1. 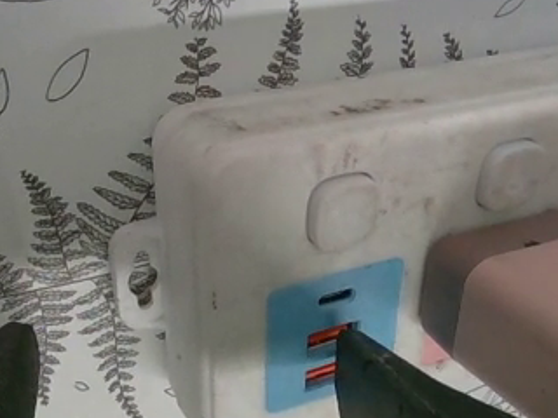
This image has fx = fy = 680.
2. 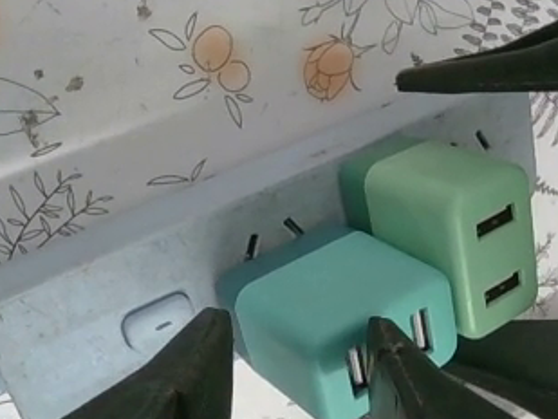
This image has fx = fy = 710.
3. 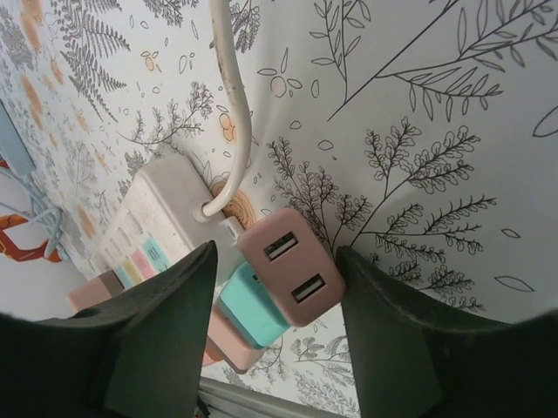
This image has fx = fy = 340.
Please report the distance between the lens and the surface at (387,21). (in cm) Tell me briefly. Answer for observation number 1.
That's 16.4 cm.
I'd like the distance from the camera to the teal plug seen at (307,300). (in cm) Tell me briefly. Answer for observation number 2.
15.9 cm, roughly.
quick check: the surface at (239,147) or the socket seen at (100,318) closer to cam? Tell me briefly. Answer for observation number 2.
Pretty sure it's the socket seen at (100,318).
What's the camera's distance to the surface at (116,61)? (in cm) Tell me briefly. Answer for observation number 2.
Looks like 18.5 cm.
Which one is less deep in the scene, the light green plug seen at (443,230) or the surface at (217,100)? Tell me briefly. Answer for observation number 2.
It looks like the light green plug seen at (443,230) is nearer.
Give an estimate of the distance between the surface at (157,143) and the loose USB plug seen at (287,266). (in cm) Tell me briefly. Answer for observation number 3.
Looks like 14.0 cm.
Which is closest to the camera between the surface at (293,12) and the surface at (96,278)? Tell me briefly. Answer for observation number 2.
The surface at (96,278).
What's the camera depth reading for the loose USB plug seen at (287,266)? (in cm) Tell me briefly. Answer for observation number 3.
I'd say 13.0 cm.
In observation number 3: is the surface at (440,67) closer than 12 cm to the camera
yes
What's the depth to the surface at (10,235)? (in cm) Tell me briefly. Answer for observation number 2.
The surface at (10,235) sits about 18.0 cm away.
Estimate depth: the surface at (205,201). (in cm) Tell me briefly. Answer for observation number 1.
It's about 12.6 cm away.
